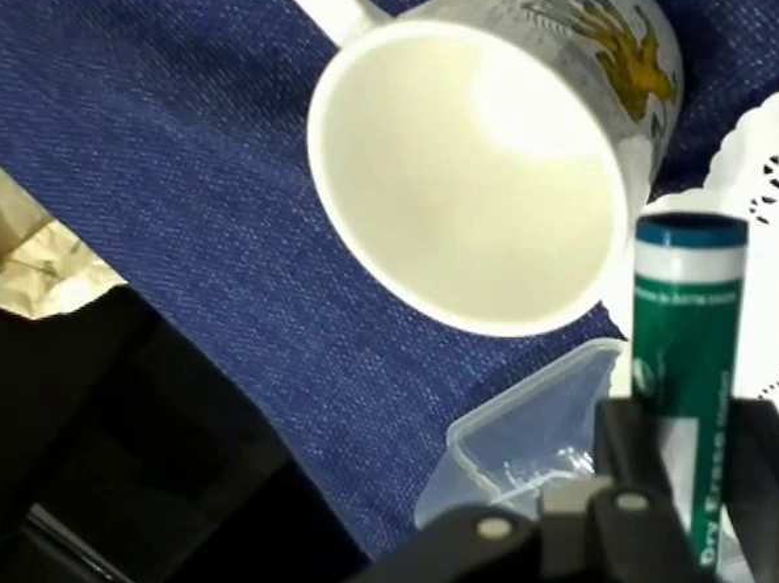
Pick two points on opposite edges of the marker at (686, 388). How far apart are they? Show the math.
Physical size ≈ 1.6 cm
Endpoints: (633, 384), (731, 393)
Apparent size = √((731 − 633)² + (393 − 384)²) = 98 px
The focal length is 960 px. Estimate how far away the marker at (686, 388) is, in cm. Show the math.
Distance from the camera = focal length × physical size / apparent size = 960 × 1.6 / 98 = 15.7 cm
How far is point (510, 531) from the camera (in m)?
0.119
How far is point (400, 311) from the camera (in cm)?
42.6
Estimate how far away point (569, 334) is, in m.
0.395
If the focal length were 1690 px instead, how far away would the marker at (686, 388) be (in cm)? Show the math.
Distance from the camera = focal length × physical size / apparent size = 1690 × 1.6 / 98 = 27.6 cm
